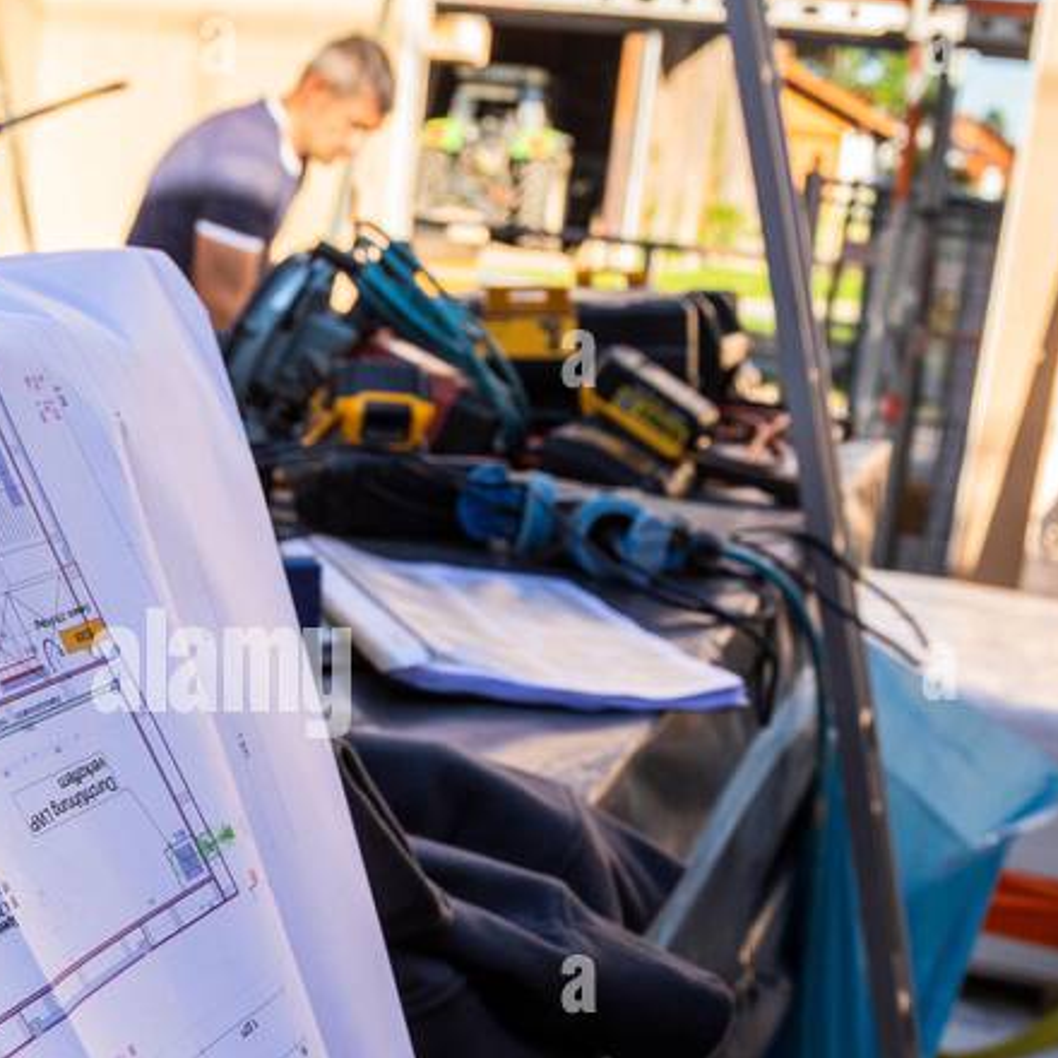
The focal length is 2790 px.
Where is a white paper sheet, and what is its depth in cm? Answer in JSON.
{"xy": [506, 636], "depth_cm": 241.7}
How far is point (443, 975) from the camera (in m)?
1.564
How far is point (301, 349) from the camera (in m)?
3.201
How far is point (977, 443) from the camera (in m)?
6.514
